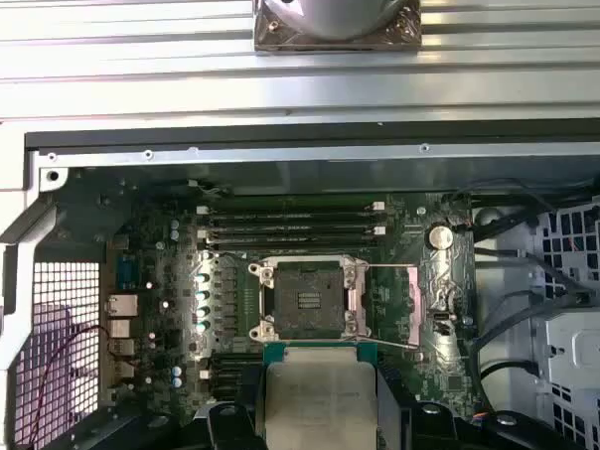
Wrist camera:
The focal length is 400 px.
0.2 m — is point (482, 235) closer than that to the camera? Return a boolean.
False
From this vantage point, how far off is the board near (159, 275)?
0.339 m.
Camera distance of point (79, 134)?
0.198 m.
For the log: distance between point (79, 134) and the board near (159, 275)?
0.167 m.
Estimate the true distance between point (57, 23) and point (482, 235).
0.445 m.
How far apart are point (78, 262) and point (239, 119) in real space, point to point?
0.187 m.
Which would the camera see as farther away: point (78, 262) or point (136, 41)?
Point (136, 41).
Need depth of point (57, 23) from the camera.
0.374 m.
